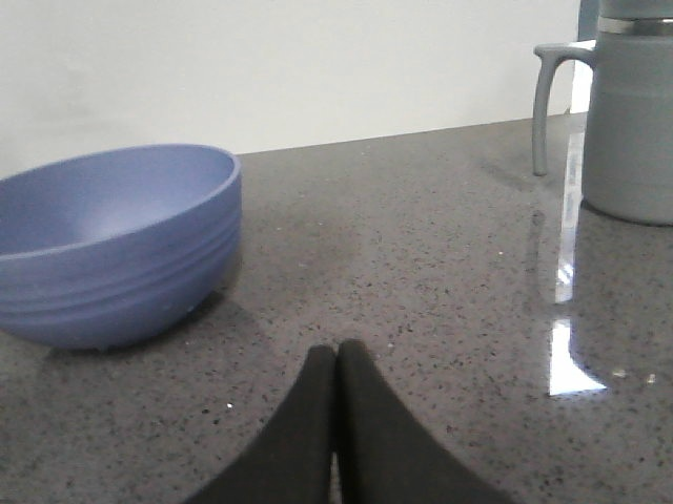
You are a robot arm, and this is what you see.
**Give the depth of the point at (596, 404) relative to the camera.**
approx. 19.7 cm

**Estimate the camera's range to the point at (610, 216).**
approx. 33.8 cm

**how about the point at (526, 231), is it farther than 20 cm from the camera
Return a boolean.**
true

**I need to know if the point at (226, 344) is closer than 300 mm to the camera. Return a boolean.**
true

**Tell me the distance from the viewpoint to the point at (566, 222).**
approx. 33.6 cm

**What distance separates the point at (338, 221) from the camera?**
approx. 37.5 cm

